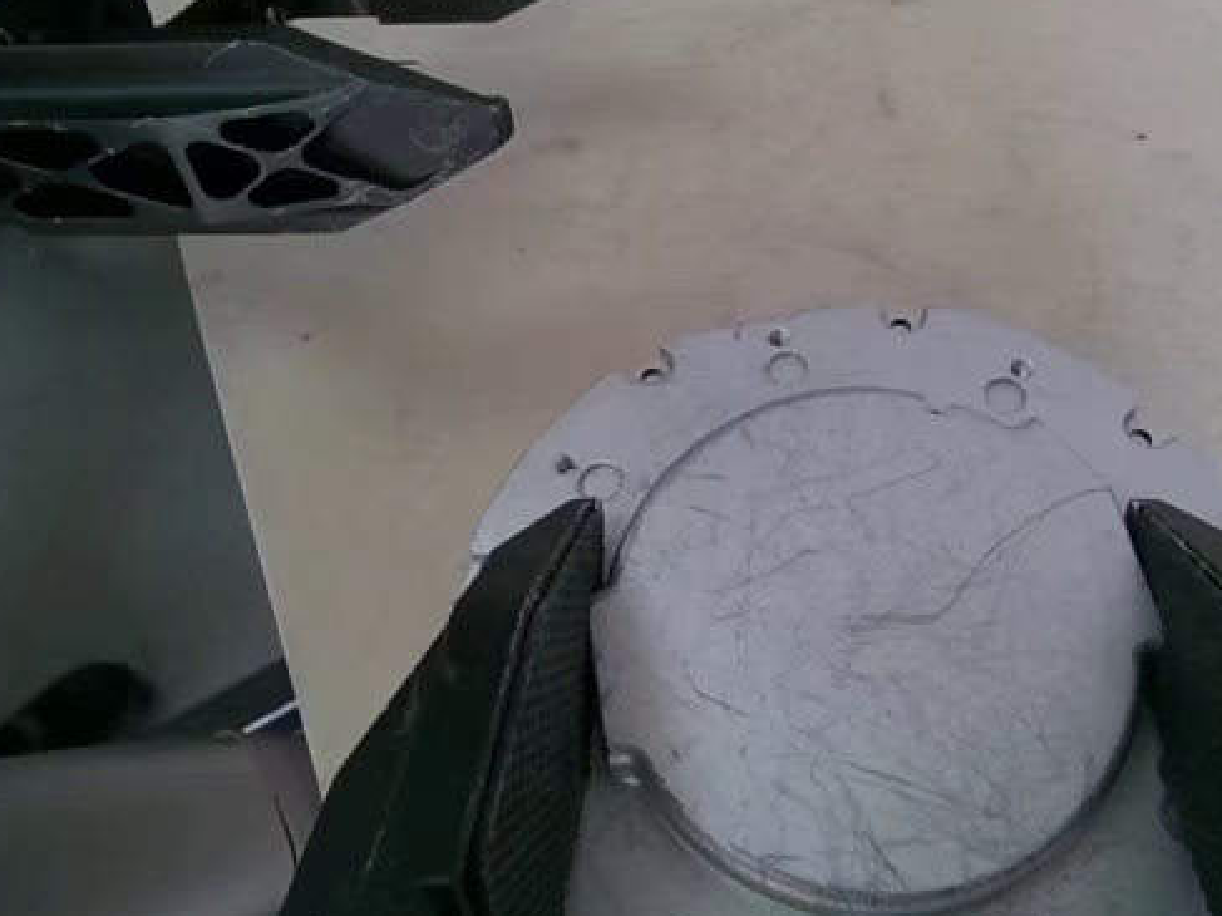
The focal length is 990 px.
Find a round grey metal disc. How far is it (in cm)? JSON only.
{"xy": [874, 616], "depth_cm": 9.4}
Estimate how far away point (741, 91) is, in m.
0.23
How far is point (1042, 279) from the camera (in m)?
0.18
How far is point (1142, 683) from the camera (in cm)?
9.2
